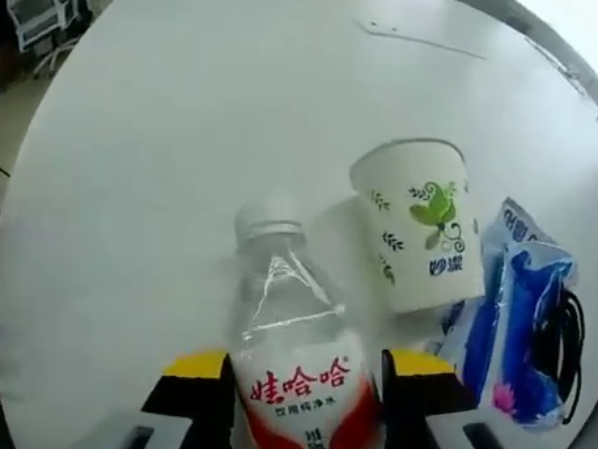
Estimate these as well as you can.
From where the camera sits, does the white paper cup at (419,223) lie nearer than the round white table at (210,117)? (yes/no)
yes
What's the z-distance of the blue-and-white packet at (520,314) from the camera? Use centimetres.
12.9 centimetres
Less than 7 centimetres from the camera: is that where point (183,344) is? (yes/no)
no
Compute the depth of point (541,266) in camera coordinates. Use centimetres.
13.8 centimetres
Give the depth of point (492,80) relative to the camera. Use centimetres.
32.9 centimetres
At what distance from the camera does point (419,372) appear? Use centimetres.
7.5 centimetres
